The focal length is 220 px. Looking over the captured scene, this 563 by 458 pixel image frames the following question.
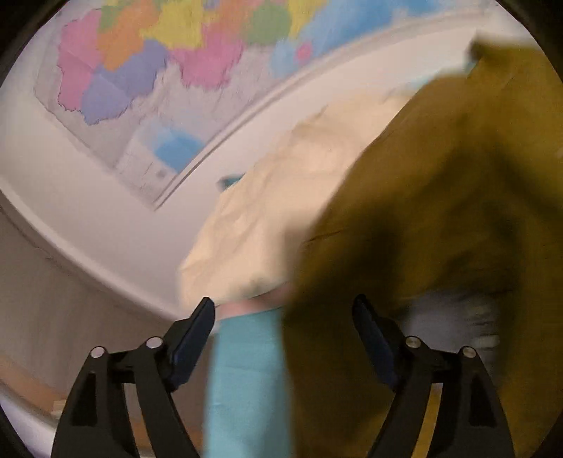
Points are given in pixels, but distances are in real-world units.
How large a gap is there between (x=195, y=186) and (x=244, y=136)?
231 millimetres

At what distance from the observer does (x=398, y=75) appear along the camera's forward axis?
22.9cm

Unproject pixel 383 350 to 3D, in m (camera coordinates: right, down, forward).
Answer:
(0.039, 0.042, 0.069)

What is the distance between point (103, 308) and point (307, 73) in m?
1.372

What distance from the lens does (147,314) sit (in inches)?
42.97

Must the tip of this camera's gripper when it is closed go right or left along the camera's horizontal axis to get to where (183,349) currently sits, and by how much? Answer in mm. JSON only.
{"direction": "left", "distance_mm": 38}

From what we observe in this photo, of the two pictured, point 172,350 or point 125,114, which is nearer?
point 172,350

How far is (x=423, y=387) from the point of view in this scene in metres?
0.044

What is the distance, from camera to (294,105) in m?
0.323

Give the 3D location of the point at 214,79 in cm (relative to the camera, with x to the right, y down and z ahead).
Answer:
(-12.2, -29.0, 29.7)

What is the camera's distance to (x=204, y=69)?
0.278 metres

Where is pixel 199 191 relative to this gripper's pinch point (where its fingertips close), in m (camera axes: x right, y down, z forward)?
(-0.228, -0.172, 0.431)

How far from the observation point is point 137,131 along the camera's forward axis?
41.3 cm

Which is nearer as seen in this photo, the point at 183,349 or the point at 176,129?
the point at 183,349

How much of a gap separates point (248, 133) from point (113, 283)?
1.192 m

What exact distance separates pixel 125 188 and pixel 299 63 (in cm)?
70.5

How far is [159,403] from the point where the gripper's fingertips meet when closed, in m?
0.098

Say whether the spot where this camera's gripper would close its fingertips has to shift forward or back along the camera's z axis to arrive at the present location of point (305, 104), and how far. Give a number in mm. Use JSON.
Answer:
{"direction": "forward", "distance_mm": 186}

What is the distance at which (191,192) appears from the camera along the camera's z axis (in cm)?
57.2

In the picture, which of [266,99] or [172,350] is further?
[266,99]

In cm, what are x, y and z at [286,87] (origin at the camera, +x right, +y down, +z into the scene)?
(0.8, -25.6, 29.7)

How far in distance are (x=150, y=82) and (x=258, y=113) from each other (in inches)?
10.04

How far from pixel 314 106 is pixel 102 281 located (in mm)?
1335

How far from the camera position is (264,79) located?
11.35 inches

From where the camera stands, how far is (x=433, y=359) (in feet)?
0.177

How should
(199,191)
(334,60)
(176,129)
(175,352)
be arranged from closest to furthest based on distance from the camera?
1. (175,352)
2. (334,60)
3. (176,129)
4. (199,191)

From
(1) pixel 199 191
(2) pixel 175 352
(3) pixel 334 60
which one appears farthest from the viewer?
(1) pixel 199 191
